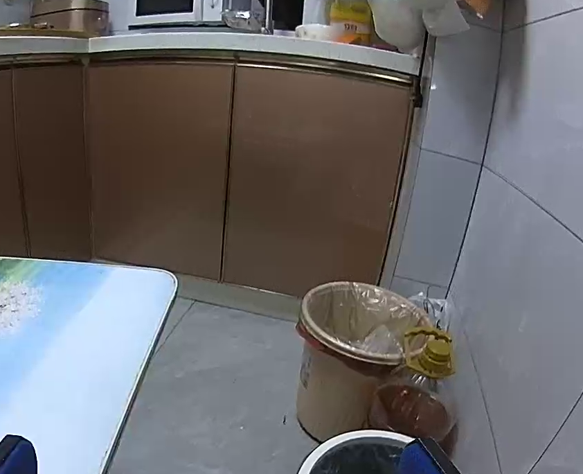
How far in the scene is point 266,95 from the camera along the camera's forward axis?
3.453 feet

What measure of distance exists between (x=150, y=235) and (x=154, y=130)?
12.69 inches

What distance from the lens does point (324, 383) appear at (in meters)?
0.78

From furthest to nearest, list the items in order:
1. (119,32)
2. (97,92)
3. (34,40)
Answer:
(119,32) → (97,92) → (34,40)

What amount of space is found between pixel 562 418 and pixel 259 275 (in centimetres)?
95.1

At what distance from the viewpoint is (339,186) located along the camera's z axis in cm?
110.2

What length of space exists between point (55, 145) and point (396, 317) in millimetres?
964

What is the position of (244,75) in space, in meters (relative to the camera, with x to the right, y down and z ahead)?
(-0.105, -0.419, 1.043)

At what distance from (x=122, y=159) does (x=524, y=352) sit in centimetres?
110.7

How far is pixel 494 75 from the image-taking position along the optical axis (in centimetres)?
78.1

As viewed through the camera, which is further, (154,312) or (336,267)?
(336,267)

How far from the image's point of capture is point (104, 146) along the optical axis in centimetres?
116.3

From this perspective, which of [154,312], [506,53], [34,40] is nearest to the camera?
[154,312]

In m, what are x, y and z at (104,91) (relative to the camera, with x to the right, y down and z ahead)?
(-0.511, -0.440, 1.103)

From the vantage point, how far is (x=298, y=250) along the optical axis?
1.18 metres

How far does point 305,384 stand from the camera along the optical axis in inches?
32.62

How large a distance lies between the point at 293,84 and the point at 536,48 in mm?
609

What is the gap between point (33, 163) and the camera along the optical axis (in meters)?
0.94

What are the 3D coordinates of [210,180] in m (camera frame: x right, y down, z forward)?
(-0.215, -0.157, 1.151)

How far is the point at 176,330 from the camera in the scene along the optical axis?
3.745 ft

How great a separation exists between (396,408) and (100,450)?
54.5cm

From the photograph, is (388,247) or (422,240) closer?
(422,240)

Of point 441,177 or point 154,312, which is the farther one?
point 441,177
